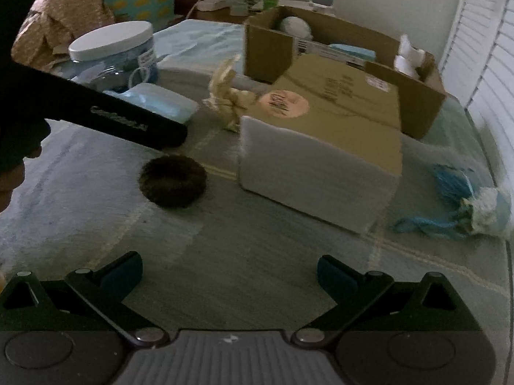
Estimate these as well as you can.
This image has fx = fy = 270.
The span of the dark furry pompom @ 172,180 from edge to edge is 4.6 centimetres.
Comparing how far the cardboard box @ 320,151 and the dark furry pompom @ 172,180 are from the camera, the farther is the dark furry pompom.
